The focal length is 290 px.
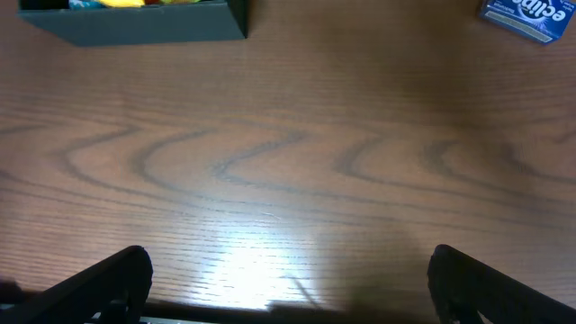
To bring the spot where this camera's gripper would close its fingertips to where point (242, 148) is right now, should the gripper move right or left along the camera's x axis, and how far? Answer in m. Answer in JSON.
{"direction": "left", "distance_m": 0.048}

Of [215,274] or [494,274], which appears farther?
[215,274]

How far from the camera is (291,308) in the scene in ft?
1.052

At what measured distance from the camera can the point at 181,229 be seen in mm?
331

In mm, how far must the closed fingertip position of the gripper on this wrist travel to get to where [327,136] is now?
238

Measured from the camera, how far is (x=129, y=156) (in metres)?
0.337

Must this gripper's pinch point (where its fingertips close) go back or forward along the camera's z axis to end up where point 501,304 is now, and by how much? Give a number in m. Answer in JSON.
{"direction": "back", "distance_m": 0.031}

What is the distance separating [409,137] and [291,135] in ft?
0.420

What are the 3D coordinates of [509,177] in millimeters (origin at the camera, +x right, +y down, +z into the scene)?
(237, 18, 305)

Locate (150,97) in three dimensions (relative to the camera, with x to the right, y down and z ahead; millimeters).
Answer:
(-156, -73, 336)

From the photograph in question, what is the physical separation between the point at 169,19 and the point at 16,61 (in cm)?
22.8

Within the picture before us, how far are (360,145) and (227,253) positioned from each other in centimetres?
19.0

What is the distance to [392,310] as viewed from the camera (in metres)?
0.312

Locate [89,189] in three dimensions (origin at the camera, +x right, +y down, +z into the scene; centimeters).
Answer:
(-23.0, 3.4, 34.1)

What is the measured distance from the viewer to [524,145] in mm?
304

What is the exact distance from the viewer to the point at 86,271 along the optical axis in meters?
0.073

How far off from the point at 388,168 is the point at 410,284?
0.127 m

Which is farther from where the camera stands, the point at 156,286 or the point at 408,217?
the point at 156,286

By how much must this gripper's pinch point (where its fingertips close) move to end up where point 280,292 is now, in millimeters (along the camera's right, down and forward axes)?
(-5, 110, 227)

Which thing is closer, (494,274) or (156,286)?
(494,274)

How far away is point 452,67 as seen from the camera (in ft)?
1.021

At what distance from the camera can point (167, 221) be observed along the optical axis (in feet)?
1.092

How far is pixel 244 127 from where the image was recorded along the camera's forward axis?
1.074 ft

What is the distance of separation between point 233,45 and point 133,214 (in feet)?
0.740

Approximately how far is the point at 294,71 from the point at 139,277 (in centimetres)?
27.7
